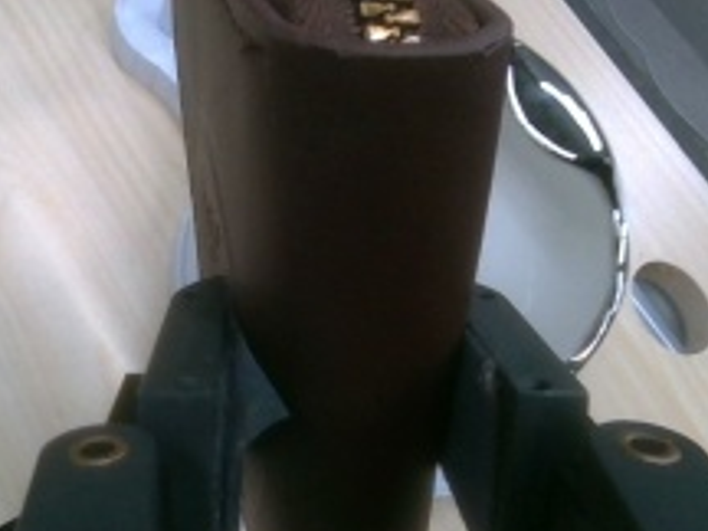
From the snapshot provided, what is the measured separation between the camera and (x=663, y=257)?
0.39 m

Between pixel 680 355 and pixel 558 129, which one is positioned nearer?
pixel 558 129

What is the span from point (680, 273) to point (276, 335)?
35.7 cm

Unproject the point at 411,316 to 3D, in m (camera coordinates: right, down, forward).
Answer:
(0.006, 0.006, 0.081)

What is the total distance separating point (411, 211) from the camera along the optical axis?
0.247 ft

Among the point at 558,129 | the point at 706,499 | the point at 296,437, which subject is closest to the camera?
the point at 706,499

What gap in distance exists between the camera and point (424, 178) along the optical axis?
74mm

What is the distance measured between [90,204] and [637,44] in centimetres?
178.4

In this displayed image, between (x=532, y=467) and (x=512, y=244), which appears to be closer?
(x=532, y=467)

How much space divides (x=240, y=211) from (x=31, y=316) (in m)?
0.19

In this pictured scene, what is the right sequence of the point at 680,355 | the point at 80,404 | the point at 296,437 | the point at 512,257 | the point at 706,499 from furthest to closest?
the point at 680,355
the point at 512,257
the point at 80,404
the point at 296,437
the point at 706,499

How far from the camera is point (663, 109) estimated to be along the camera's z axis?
172.8 cm

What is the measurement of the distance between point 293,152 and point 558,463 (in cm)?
4.3

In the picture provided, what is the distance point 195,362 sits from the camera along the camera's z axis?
7.8cm

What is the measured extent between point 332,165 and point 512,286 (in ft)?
0.62

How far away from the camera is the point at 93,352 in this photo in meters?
0.24

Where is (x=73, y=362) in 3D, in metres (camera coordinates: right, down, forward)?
(-0.098, 0.034, 0.239)

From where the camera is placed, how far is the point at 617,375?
0.34m

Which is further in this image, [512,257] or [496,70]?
[512,257]

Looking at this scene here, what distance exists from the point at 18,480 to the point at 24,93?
15.2 cm

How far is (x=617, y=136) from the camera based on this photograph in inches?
16.31

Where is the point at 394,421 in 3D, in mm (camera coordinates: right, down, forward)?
(5, 19, 87)

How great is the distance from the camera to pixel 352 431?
0.09m
